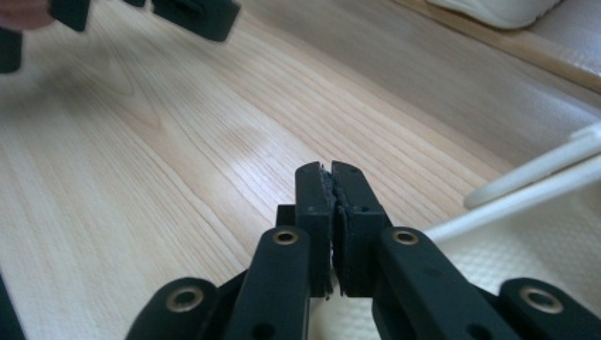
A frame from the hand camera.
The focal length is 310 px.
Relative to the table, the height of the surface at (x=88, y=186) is 0cm.
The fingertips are 5cm off the table.
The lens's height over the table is 15cm.
